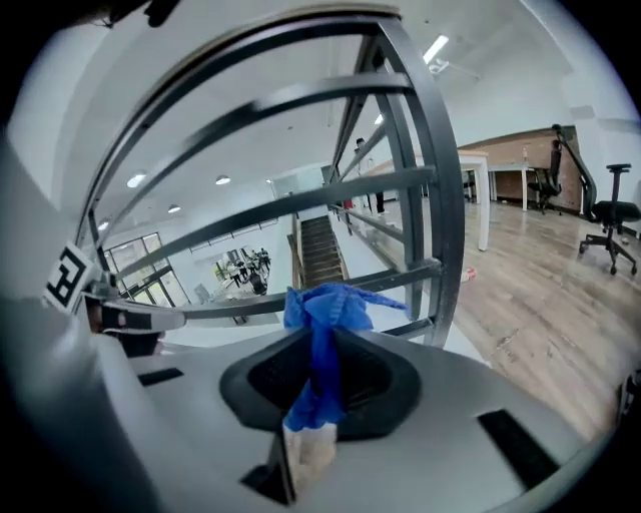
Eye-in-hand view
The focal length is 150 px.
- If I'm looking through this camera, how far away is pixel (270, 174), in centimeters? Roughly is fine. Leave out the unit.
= 562
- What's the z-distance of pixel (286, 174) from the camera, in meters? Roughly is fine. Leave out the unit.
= 7.11
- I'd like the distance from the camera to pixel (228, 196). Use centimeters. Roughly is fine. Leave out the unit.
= 616
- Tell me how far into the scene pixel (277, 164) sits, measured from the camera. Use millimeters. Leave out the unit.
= 5470
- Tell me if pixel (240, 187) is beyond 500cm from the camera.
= Yes
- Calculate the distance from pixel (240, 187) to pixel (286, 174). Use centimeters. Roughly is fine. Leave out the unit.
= 238
